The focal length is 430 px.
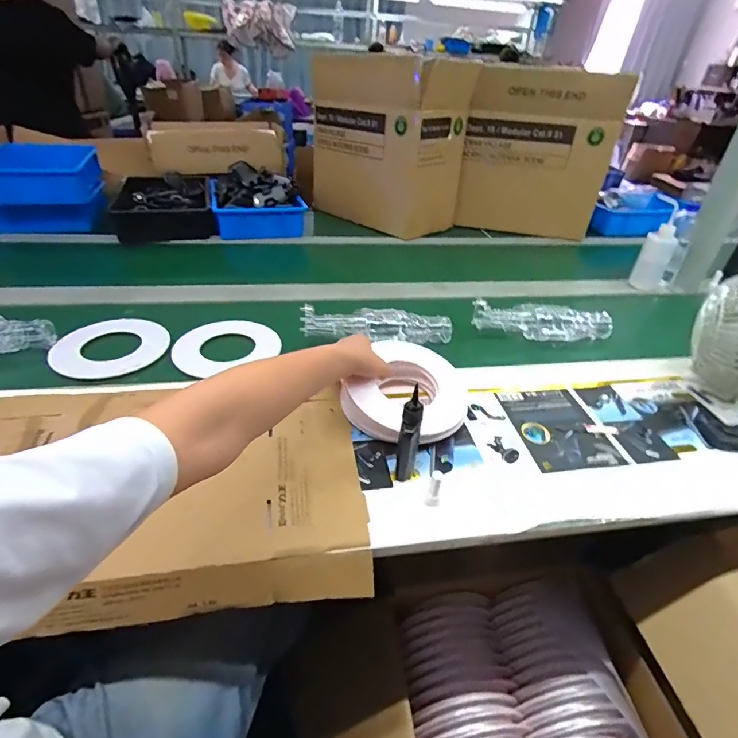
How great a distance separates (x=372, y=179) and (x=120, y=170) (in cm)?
110.0

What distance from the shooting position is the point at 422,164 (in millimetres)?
1291

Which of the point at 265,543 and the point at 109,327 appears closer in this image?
the point at 265,543

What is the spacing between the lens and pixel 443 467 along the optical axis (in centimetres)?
61.5

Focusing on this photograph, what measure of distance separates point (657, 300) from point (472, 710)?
1068 mm

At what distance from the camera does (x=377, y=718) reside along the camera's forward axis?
0.673 meters

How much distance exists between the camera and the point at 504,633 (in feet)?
2.676

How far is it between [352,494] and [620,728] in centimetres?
63.1

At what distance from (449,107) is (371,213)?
0.401 m

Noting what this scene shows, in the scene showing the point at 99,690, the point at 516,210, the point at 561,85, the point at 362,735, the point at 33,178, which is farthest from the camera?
the point at 516,210

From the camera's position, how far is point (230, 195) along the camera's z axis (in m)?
1.277

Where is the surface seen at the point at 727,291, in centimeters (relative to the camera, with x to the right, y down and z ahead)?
(60.6, -13.1, 72.8)

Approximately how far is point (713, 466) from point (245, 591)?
68.1 cm

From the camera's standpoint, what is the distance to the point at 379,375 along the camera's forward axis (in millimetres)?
679

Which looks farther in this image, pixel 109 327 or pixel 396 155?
pixel 396 155

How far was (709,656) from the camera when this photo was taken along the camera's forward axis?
2.050 feet

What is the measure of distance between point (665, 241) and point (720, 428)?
617 millimetres

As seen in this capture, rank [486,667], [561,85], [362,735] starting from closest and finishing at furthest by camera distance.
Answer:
[362,735] < [486,667] < [561,85]

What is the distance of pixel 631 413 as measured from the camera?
735 mm

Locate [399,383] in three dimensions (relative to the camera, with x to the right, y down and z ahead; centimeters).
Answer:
(5.4, 2.5, 75.0)

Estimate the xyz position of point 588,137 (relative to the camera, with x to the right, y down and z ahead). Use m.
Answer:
(0.668, -0.705, 1.311)

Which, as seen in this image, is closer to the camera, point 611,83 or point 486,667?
point 486,667

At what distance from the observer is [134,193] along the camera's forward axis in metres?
1.391
